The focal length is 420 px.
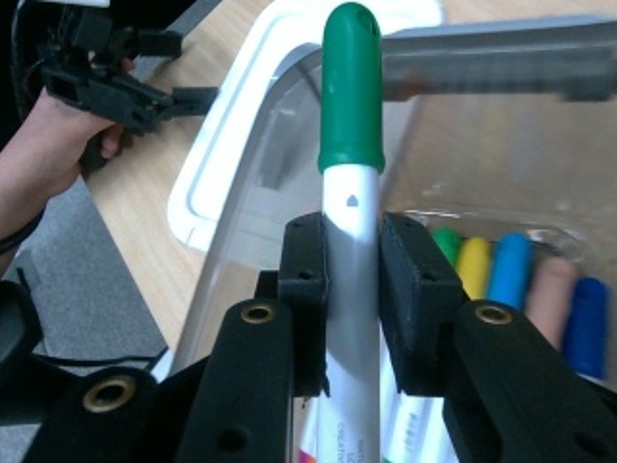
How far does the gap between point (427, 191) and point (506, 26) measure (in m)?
0.131

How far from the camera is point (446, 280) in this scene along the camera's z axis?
2.94 inches

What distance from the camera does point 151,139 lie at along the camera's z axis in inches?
15.47

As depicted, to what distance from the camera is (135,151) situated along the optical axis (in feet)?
1.298

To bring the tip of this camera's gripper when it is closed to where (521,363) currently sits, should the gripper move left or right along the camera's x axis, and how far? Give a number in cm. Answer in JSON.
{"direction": "right", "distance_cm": 2.2}

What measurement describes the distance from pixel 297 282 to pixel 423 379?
0.098ft

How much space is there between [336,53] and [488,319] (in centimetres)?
8.1

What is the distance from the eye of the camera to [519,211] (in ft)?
0.803

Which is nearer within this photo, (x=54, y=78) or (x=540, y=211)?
(x=540, y=211)

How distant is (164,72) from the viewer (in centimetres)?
42.0

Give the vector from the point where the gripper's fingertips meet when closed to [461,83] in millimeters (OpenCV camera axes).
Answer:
(52, -65, 53)

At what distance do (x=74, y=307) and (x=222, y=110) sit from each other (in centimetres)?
113.3

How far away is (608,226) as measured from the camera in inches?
8.85

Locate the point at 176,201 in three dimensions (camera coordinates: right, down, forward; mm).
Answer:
(-108, -25, 344)

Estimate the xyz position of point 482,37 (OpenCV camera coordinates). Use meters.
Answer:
(0.063, -0.070, 0.150)

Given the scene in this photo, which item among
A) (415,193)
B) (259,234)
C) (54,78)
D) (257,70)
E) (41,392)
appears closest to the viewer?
(259,234)

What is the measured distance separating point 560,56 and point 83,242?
55.91 inches

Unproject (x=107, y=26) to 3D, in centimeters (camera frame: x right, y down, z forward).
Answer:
(-14.9, -15.2, 30.9)

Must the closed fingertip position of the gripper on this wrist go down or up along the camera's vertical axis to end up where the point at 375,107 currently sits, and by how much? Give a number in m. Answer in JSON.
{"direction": "up", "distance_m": 0.040}

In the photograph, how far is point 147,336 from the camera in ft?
3.612

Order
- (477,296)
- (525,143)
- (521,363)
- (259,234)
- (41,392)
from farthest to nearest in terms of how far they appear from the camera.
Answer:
1. (41,392)
2. (477,296)
3. (525,143)
4. (259,234)
5. (521,363)

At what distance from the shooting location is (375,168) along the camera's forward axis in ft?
0.359

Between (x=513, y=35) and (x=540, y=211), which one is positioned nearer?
(x=513, y=35)

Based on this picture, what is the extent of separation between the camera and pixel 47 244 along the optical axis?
1386 mm

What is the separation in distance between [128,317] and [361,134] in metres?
1.187

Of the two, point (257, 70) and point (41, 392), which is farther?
point (41, 392)

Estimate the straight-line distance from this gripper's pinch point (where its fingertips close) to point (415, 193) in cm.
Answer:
17.4
